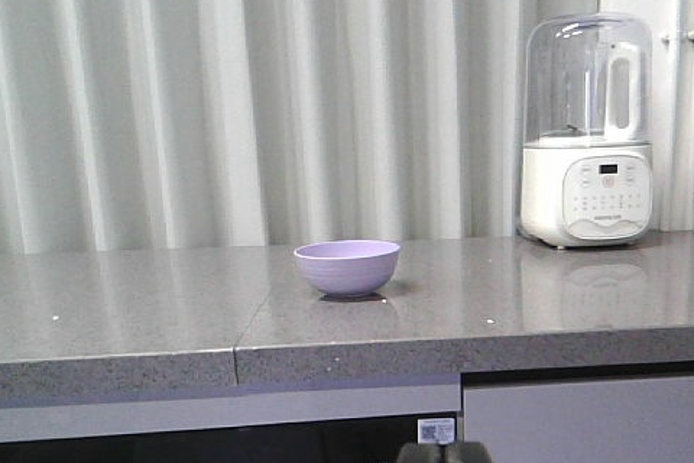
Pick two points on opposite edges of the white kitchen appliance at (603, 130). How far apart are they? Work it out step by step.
Physical size ≈ 21.1 cm
Opposite edges: (525, 130), (647, 130)
Size in the image = 647 - 525 = 122 px
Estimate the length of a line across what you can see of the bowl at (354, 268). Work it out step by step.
Physical size ≈ 11.4 cm
Opposite edges: (300, 268), (393, 268)
Size in the image = 393 - 300 = 93 px
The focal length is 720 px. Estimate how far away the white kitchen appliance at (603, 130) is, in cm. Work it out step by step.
Distance from the camera = focal length · physical size / size in the image = 720 · 21.1 / 122 = 124.5 cm
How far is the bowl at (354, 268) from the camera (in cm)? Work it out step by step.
Distance from the camera = focal length · physical size / size in the image = 720 · 11.4 / 93 = 88.3 cm
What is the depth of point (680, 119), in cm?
131.1
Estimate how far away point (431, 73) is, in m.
1.269
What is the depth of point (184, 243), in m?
1.308
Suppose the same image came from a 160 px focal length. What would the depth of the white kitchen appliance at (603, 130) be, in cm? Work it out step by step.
Distance from the camera = focal length · physical size / size in the image = 160 · 21.1 / 122 = 27.7 cm
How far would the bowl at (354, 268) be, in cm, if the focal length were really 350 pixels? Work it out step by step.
Distance from the camera = focal length · physical size / size in the image = 350 · 11.4 / 93 = 42.9 cm
